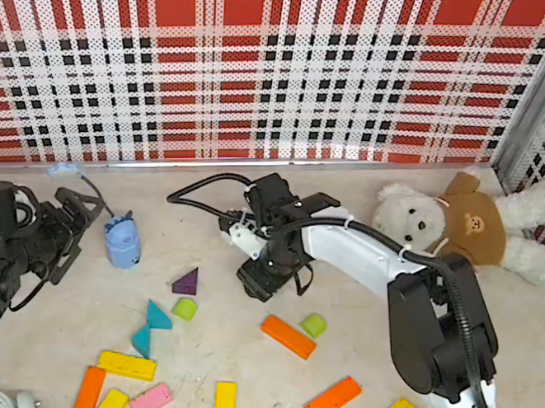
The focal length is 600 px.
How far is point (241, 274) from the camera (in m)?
0.95
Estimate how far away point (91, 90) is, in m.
1.15
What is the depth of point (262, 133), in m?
1.25
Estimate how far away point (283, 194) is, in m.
0.87
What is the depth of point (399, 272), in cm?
63.0
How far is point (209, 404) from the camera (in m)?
0.92
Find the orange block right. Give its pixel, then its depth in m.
(324, 405), 0.908 m
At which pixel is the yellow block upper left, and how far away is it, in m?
(138, 368), 0.942 m
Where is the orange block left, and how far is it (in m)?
(92, 383), 0.935 m
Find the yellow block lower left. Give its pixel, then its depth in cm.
(114, 404), 90.9 cm
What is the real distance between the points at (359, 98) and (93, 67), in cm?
51.4
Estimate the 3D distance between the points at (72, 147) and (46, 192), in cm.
45.4
